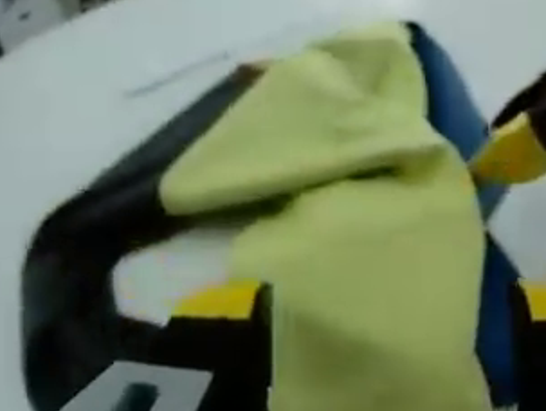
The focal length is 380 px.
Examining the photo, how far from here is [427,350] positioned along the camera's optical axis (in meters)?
0.11

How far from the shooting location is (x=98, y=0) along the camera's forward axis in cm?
376.9

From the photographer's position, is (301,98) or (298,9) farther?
(298,9)

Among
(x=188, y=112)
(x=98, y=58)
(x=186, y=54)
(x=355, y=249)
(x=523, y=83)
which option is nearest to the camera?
(x=355, y=249)

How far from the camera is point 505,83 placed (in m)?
0.26

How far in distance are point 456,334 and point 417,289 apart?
0.073 ft

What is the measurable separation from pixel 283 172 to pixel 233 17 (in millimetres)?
389

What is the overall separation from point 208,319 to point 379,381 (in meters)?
0.06

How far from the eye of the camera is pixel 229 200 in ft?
0.67

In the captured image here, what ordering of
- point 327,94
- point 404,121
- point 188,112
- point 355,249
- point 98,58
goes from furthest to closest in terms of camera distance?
1. point 98,58
2. point 188,112
3. point 327,94
4. point 404,121
5. point 355,249

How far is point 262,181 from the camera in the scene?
0.640 feet

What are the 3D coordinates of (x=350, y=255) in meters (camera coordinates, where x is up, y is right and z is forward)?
(-0.019, 0.029, 0.146)

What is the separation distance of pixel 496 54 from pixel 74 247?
37.8 centimetres

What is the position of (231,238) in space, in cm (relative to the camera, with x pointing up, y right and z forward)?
(-1.9, -2.4, 21.5)

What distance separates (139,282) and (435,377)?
0.537ft

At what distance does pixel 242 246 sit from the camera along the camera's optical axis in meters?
0.18

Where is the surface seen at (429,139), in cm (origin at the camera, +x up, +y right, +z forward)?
(3.0, 7.2, 16.4)

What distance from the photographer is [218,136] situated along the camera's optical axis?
0.23 meters

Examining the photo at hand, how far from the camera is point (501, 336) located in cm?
13.6

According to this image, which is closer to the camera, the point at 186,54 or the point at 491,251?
the point at 491,251

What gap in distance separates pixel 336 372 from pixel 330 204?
0.08 m

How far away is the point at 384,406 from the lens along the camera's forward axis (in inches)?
4.44

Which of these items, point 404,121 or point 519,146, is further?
point 404,121
